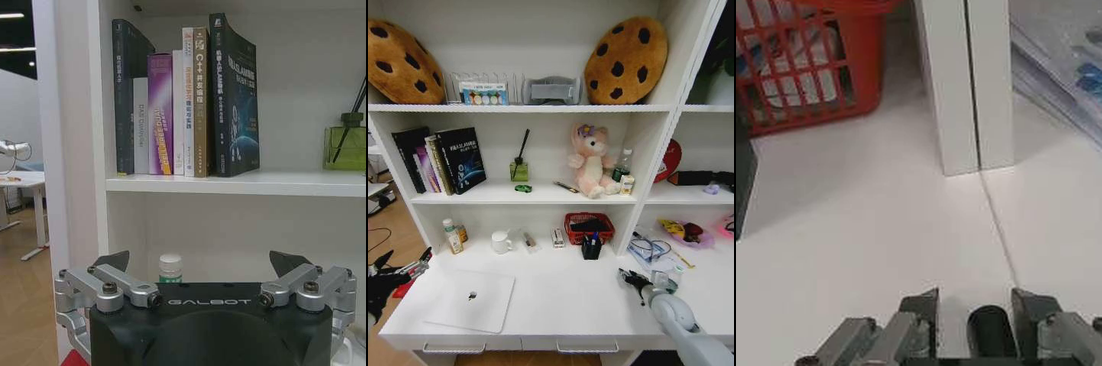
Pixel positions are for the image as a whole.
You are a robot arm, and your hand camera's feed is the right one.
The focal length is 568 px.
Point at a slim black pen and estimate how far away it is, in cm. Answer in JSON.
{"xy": [989, 327], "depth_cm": 20.2}
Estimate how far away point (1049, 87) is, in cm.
35.5
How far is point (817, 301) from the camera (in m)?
0.241
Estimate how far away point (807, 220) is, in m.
0.285
